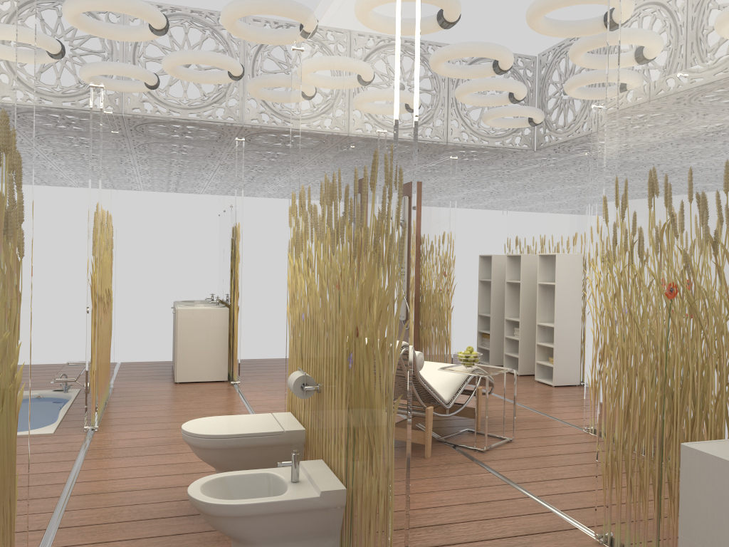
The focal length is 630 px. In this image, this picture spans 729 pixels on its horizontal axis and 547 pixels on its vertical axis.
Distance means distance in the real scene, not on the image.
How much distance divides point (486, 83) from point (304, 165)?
3216 mm

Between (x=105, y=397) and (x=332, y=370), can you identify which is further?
(x=105, y=397)

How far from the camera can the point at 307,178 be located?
3.36m

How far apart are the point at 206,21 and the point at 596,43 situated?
4120 mm

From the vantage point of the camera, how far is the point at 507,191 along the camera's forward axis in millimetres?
8603

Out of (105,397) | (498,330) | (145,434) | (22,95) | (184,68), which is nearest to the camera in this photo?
(22,95)

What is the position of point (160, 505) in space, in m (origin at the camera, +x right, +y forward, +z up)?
(-1.08, 3.33, -1.22)

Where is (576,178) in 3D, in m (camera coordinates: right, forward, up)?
(2.41, 7.18, 1.08)

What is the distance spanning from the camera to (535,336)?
766cm

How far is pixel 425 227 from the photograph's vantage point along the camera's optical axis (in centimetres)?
811

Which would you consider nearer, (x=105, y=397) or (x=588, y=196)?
(x=105, y=397)

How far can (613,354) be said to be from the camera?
2.90 meters

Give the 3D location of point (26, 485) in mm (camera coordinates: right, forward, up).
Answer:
(-1164, 2175, -730)

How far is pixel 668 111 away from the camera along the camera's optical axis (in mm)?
2609

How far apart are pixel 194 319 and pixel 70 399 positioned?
4.72 feet

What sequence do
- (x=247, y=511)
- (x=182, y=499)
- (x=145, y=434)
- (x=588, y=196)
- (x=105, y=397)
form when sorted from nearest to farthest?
1. (x=247, y=511)
2. (x=182, y=499)
3. (x=145, y=434)
4. (x=105, y=397)
5. (x=588, y=196)

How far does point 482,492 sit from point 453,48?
11.2 ft

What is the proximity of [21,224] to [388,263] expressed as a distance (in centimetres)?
119

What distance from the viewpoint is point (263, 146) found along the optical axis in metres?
8.08

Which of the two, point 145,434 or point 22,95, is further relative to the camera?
point 145,434

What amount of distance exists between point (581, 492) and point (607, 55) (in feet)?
7.87

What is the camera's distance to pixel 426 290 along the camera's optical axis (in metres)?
8.05

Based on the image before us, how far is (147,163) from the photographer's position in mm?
9686
